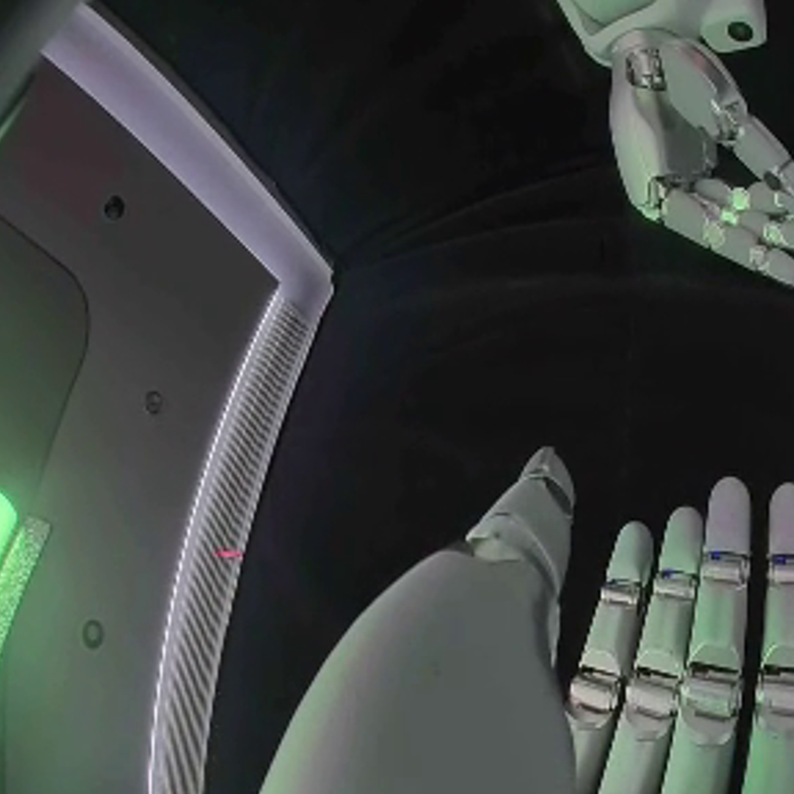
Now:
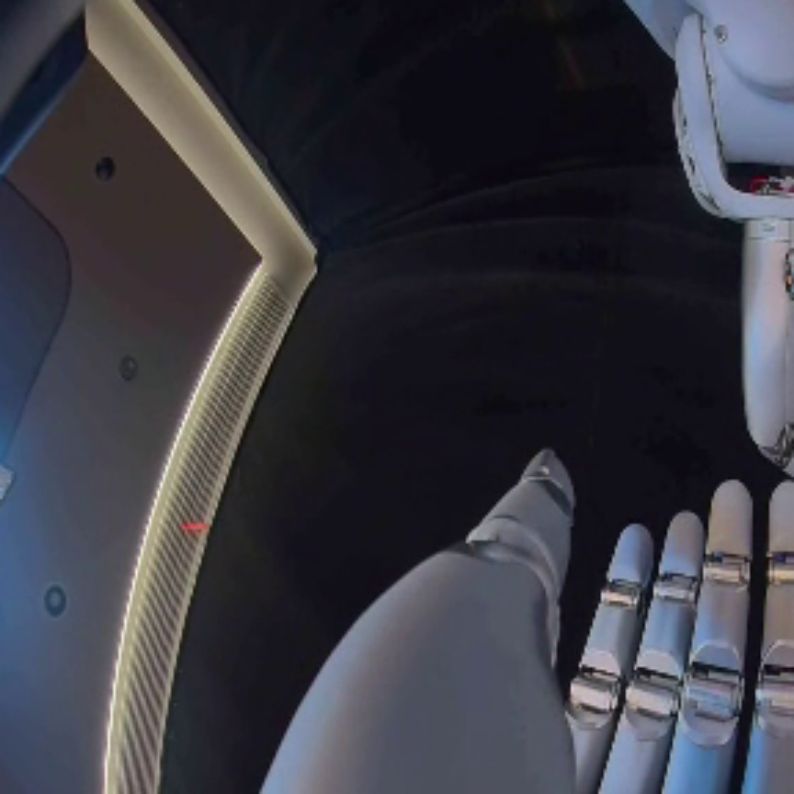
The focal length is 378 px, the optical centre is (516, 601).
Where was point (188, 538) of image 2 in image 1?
[222, 566]
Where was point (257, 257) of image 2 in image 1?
[274, 282]
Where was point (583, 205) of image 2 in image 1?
[599, 205]
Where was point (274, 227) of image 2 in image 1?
[288, 250]
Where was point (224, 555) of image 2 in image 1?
[259, 579]
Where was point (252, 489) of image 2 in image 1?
[283, 513]
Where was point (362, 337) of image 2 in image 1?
[386, 355]
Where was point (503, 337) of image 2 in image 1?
[529, 347]
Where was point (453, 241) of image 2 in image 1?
[471, 251]
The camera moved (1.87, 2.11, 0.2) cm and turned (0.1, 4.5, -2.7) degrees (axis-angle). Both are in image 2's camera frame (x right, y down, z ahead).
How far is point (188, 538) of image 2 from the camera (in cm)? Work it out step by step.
Same point in image 1: (222, 566)
Lens distortion: too large to triangulate
Depth ≈ 100.1 cm
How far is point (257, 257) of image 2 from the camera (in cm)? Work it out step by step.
Same point in image 1: (274, 282)
Lens distortion: too large to triangulate
Depth ≈ 109.7 cm
